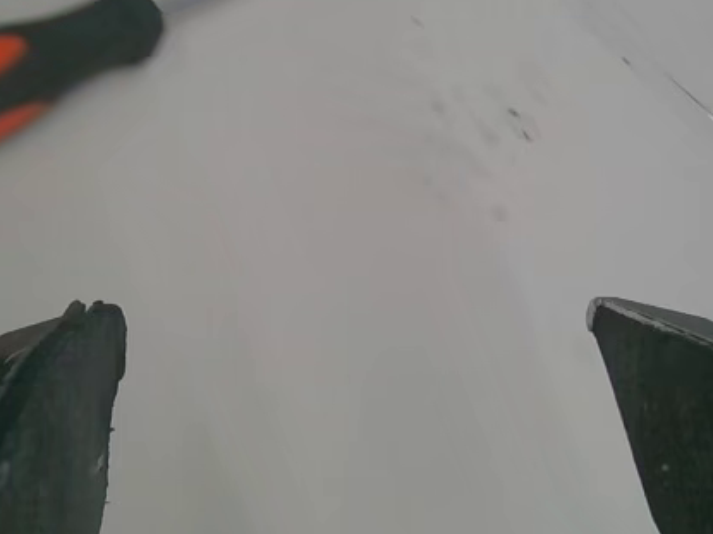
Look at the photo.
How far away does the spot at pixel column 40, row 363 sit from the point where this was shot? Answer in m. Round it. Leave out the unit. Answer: 0.07
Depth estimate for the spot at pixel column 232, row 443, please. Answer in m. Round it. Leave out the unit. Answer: 0.15
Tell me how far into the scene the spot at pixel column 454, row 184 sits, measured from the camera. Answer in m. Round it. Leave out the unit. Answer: 0.23
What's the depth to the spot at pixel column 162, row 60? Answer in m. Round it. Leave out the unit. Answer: 0.18
